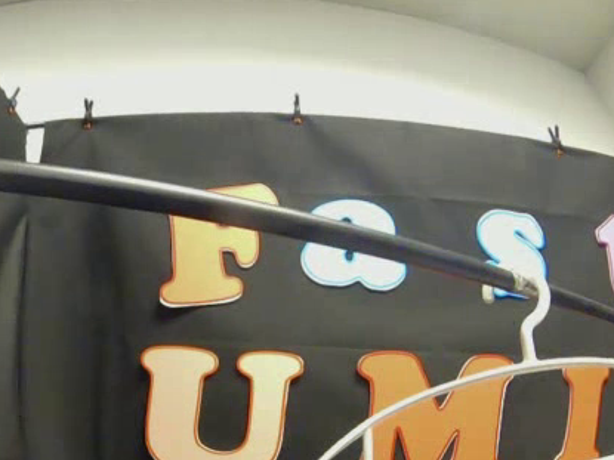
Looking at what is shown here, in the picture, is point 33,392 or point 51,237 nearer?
point 33,392

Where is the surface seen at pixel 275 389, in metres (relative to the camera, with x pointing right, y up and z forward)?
(-0.052, -0.372, 0.935)

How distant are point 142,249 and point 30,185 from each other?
0.938 meters

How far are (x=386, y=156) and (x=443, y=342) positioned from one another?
0.606 meters

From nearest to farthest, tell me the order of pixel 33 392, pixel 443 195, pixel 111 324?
pixel 33 392 → pixel 111 324 → pixel 443 195

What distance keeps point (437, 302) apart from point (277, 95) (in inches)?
34.58

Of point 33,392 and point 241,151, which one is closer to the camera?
point 33,392

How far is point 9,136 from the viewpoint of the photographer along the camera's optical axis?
3.432ft

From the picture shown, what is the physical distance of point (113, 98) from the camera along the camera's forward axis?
1449mm

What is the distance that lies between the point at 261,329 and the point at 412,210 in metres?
0.528

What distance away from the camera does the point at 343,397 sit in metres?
0.930

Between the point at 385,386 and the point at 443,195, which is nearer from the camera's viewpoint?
the point at 385,386

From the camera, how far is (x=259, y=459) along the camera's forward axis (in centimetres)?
86.1

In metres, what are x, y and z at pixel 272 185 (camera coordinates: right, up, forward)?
(-0.084, 0.130, 1.236)

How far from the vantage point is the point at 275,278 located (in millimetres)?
1074

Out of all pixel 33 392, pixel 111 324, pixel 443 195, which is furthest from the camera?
pixel 443 195

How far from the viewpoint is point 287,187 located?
124.0 centimetres

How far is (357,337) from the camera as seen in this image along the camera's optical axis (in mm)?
1002

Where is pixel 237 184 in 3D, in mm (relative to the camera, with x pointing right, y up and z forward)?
(-176, 136, 1230)

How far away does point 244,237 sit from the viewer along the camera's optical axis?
1122 mm

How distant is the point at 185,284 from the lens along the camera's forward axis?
1053mm

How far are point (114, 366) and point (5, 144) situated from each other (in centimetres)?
70.6

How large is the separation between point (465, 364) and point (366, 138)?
754 millimetres
